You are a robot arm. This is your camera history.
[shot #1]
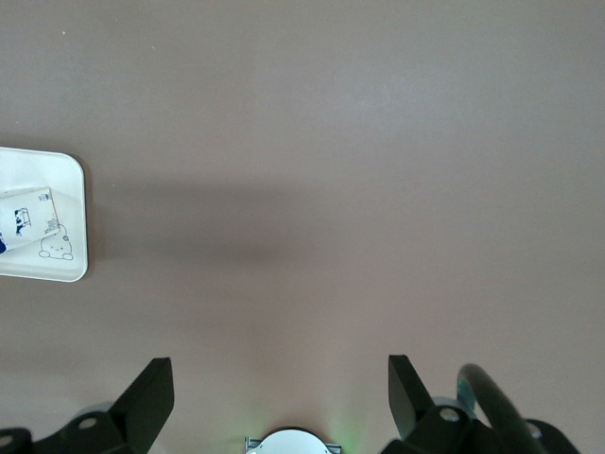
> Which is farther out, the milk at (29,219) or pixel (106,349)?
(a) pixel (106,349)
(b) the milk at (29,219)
a
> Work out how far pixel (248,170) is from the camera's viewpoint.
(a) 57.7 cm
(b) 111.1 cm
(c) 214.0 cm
a
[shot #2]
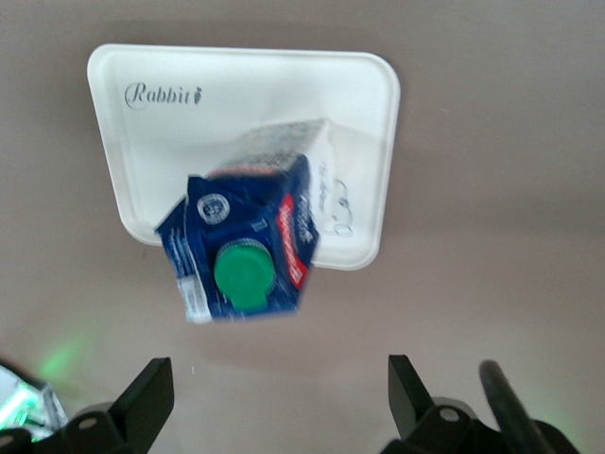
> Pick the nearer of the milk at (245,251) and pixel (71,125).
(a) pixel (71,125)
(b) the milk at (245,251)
b
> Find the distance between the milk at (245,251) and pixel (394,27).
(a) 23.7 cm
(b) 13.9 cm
a
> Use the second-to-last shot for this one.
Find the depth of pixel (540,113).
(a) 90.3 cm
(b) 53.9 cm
b
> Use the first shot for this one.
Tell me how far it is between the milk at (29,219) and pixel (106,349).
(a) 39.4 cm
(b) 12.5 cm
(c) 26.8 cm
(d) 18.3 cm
c
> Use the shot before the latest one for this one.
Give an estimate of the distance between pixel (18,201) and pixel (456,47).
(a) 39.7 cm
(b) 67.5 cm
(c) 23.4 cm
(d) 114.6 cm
b
